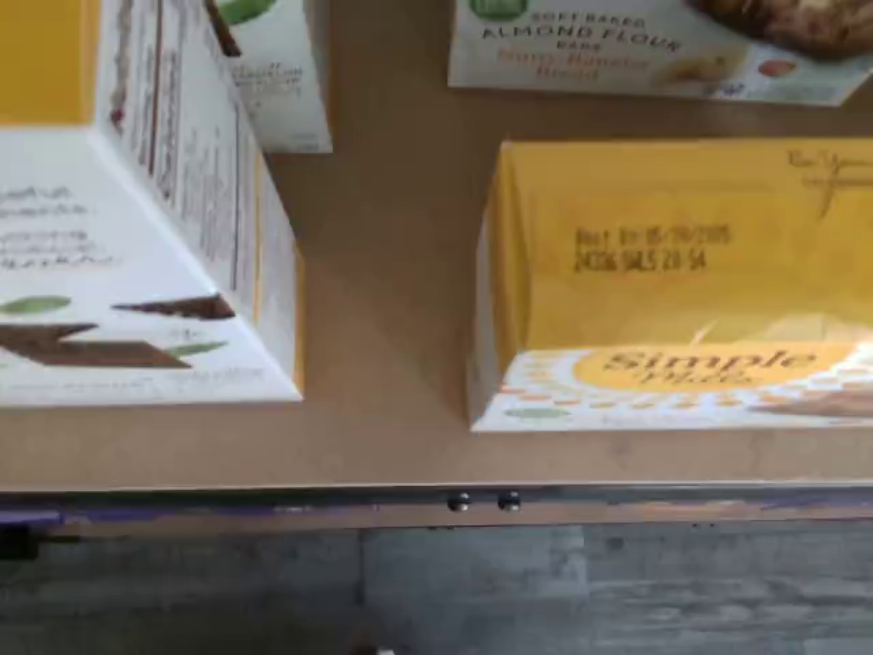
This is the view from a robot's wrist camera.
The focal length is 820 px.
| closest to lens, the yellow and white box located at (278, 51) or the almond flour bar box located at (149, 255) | The almond flour bar box. |
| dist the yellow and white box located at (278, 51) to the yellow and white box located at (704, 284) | 0.152 m. |
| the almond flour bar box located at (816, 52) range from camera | 0.293 m. |
